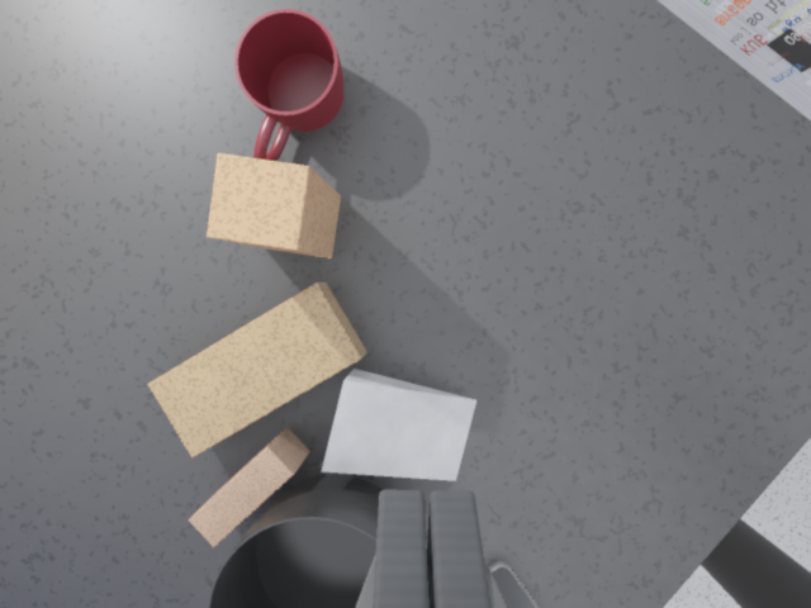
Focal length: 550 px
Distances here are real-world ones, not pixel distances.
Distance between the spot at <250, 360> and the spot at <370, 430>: 12 cm
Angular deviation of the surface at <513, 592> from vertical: 90 degrees
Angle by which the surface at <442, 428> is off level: 27 degrees
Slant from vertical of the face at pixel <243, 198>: 90 degrees
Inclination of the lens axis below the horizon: 86 degrees
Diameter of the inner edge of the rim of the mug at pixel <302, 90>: 7 cm
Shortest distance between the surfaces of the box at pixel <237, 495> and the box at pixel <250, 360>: 2 cm
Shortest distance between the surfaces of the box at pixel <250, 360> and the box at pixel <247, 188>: 2 cm
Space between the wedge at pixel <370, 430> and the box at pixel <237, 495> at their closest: 2 cm
